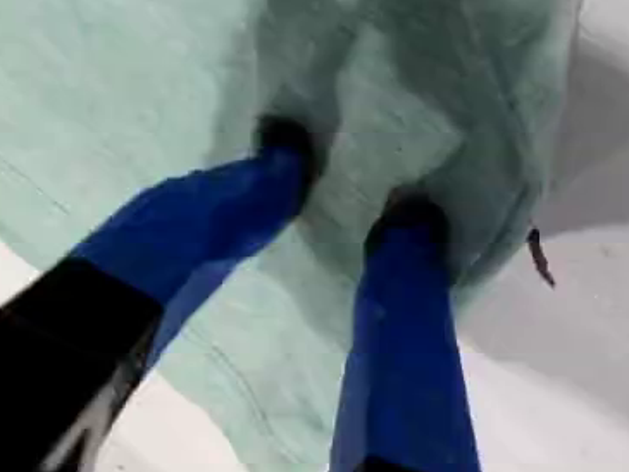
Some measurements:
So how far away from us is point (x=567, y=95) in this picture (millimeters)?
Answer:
132 mm
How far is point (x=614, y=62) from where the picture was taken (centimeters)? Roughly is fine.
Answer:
13 cm
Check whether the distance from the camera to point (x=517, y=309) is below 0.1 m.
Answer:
nope
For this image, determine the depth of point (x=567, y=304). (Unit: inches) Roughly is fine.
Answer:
6 in
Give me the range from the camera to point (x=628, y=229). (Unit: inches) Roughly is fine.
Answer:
5 in
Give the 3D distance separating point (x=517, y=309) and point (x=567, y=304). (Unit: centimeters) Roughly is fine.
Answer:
1 cm
